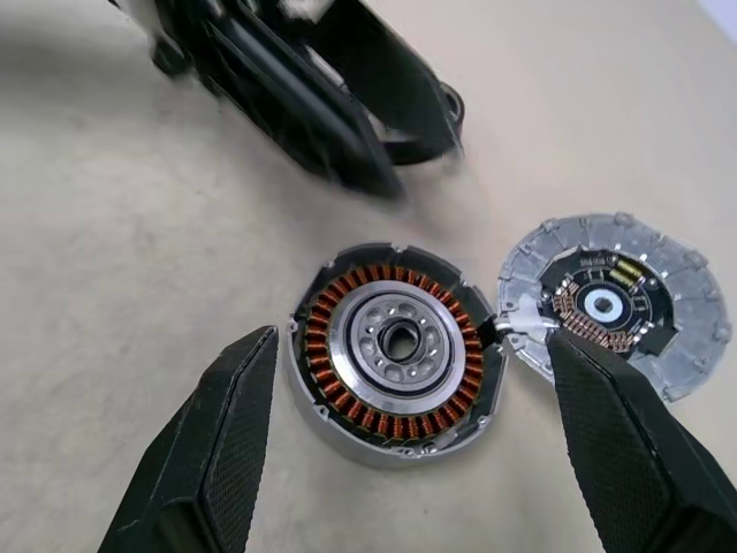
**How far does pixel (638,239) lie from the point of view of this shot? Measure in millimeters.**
Around 199 mm.

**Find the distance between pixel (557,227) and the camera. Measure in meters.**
0.208 m, roughly.

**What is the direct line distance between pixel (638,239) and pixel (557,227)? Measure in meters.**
Looks like 0.034 m.

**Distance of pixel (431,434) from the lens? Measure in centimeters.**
Depth: 16.1 cm.

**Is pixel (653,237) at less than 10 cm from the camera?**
no

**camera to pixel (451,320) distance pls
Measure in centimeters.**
Around 18.9 cm.

